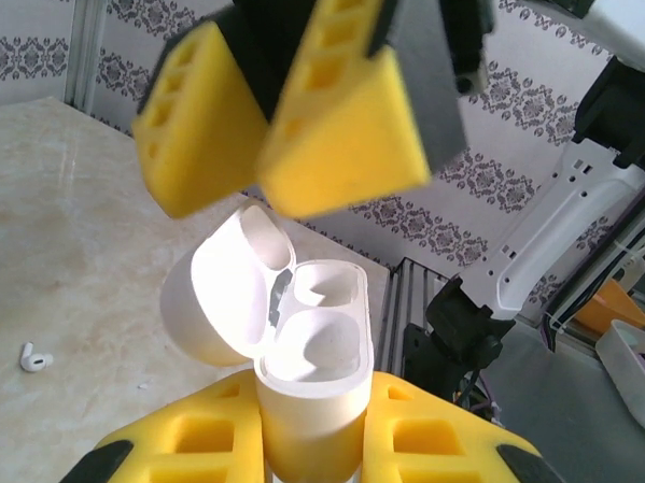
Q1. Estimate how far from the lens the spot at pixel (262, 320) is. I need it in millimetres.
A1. 79

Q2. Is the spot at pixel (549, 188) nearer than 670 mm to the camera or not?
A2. yes

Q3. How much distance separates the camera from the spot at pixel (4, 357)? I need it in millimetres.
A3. 352

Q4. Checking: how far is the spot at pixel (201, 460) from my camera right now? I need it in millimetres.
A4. 58

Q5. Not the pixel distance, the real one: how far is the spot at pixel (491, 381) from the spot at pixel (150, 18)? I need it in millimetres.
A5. 835

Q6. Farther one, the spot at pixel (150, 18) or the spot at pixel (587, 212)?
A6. spot at pixel (150, 18)

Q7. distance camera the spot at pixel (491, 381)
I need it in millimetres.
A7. 619

